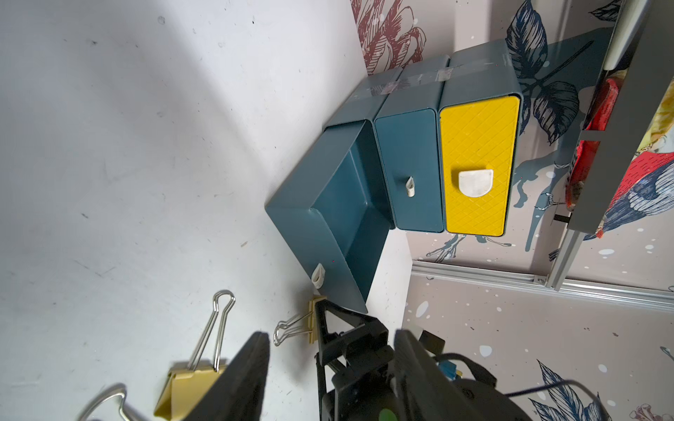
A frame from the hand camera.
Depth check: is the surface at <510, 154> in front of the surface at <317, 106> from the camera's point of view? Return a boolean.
True

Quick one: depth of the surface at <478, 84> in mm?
Approx. 264 mm.

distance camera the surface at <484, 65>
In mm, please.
Approx. 301 mm.

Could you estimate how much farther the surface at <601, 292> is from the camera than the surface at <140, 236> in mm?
Approx. 525 mm.

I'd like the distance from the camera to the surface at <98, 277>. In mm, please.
Approx. 137 mm.

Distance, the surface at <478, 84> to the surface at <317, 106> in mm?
Approx. 196 mm.

